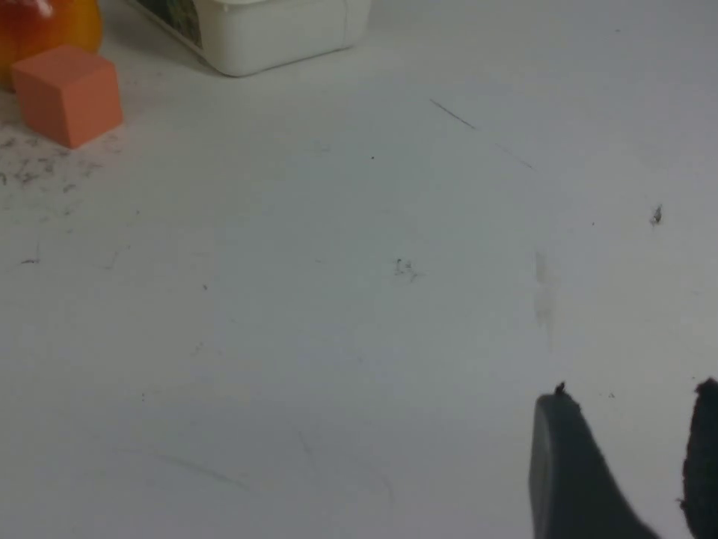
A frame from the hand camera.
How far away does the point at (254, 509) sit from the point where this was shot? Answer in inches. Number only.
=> 8.6
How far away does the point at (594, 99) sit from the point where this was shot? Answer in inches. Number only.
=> 17.2
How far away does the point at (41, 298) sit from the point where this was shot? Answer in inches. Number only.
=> 10.9
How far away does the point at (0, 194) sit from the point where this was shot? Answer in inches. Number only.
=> 12.8
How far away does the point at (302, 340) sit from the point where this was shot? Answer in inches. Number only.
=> 10.7
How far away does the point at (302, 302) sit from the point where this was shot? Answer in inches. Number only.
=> 11.3
